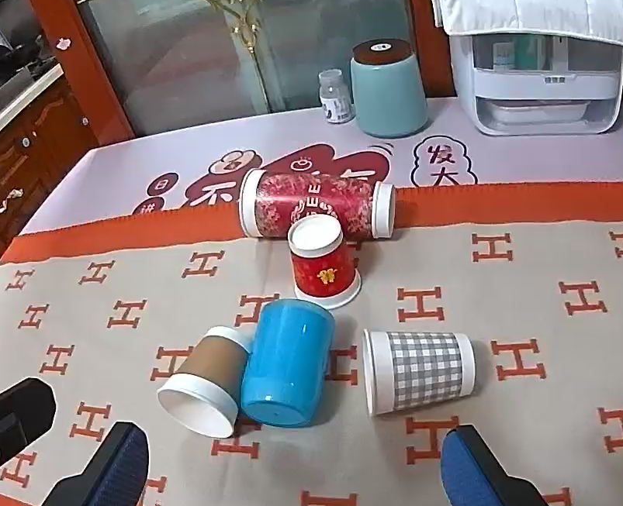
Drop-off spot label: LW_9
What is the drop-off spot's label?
The drop-off spot's label is LW_9.
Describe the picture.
Several cups and cup-like containers, in red, blue, brown and grey check, sit on a patterned tablecloth, with a teal canister and a white storage unit behind them.
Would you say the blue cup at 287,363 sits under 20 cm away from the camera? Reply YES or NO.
NO
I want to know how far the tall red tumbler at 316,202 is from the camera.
Looks like 57.1 cm.
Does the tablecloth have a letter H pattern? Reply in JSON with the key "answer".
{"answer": "yes"}
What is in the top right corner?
A white storage unit
